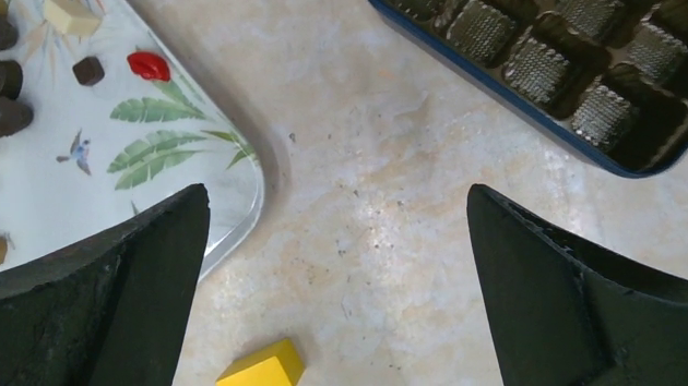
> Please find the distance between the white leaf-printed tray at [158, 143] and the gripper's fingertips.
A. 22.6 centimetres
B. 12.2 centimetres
A. 22.6 centimetres
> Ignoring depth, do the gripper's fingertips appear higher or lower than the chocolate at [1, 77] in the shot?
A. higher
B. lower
B. lower
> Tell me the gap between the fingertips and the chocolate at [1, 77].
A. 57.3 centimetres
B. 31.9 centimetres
B. 31.9 centimetres
